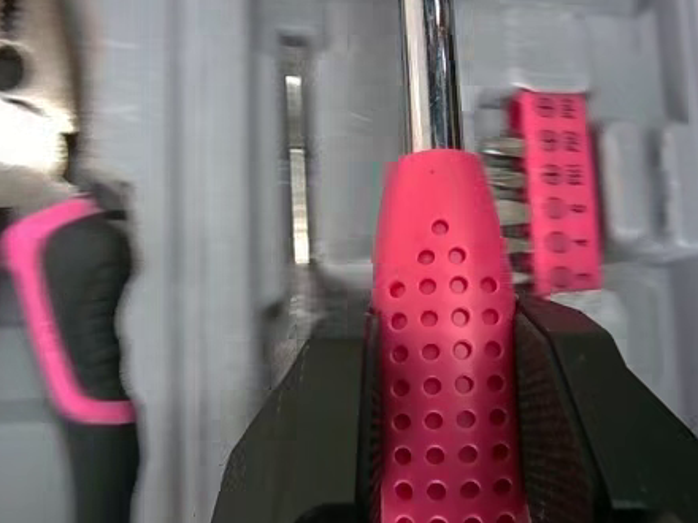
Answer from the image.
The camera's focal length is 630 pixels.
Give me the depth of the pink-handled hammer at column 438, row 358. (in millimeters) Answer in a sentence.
In this image, the depth of the pink-handled hammer at column 438, row 358 is roughly 86 mm.
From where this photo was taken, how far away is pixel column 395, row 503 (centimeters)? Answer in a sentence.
The depth of pixel column 395, row 503 is 8.5 cm.
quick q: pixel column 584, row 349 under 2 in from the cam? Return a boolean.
false
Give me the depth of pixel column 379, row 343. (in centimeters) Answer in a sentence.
From where the picture was taken, pixel column 379, row 343 is about 8.7 cm away.
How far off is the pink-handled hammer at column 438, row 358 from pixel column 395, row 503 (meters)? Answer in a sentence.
Pixel column 395, row 503 and the pink-handled hammer at column 438, row 358 sit about 0.020 m from each other.
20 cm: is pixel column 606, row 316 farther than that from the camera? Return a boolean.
false
